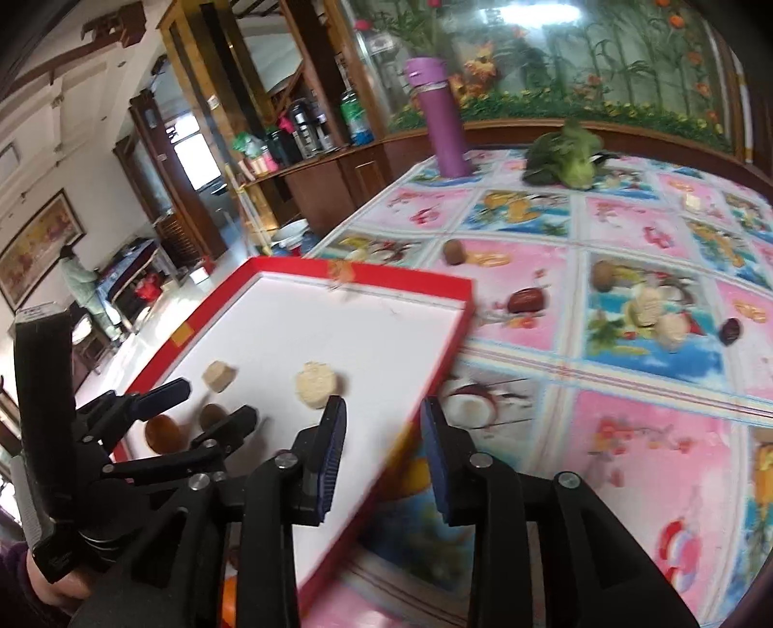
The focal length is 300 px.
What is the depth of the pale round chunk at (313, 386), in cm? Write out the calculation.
Actual size ≈ 2.8 cm
Edges: (302, 401), (329, 366)
Size in the image = √((329 - 302)² + (401 - 366)²) = 44 px
Depth = focal length × actual size / size in the image = 300 × 2.8 / 44 = 19.1 cm
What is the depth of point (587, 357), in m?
0.15
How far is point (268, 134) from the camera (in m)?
1.30
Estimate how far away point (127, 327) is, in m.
2.53
